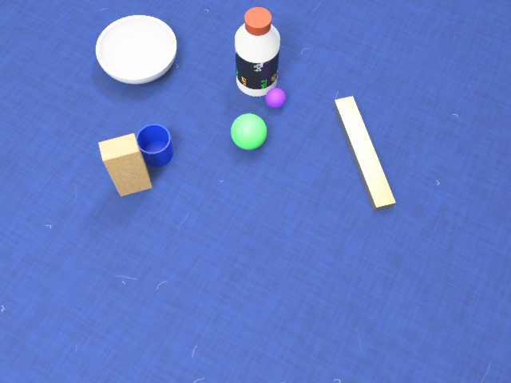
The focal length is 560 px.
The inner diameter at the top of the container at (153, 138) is 3.6 cm.
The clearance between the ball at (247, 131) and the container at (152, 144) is 7.1 cm.
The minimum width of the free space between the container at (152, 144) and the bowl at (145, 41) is 7.0 cm.
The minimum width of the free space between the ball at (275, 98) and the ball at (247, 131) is 3.0 cm.
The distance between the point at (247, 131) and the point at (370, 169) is 15.0 cm.
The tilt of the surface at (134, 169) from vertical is 0°.
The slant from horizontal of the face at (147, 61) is 0°.
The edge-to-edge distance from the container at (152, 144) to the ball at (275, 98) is 12.9 cm.
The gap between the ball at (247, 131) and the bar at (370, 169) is 9.6 cm.
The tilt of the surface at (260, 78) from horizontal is 90°.
